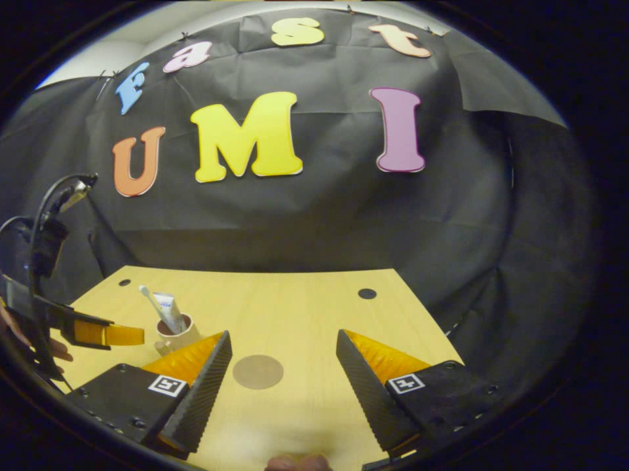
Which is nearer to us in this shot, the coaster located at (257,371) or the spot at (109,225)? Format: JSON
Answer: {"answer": "coaster located at (257,371)"}
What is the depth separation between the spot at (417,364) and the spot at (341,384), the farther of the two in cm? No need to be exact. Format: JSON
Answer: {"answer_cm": 20}
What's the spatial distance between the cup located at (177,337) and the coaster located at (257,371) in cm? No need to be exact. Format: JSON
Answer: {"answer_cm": 17}
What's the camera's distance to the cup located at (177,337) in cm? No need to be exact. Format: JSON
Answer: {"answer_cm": 29}
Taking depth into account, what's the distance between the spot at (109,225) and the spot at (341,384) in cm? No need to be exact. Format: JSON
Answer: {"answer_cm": 112}
